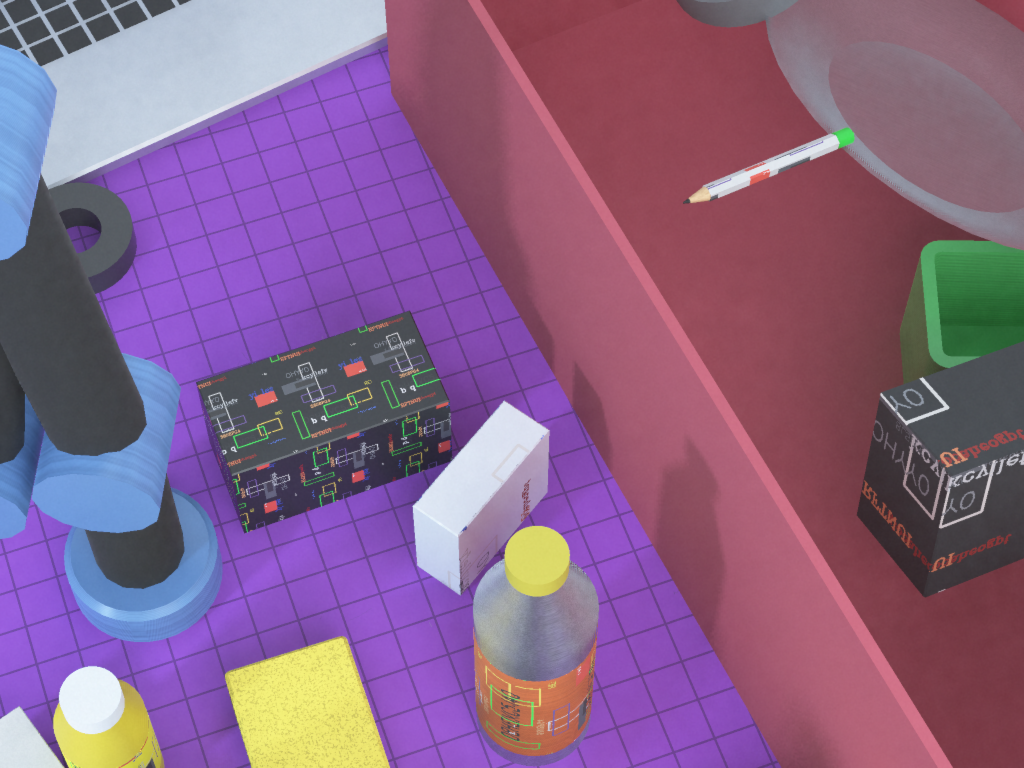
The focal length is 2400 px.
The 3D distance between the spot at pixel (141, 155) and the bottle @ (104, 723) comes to 0.41 m.
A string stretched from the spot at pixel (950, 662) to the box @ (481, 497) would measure 0.27 m.
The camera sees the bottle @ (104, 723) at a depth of 1.16 m.
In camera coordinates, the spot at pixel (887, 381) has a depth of 1.37 m.
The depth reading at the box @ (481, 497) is 1.25 m.
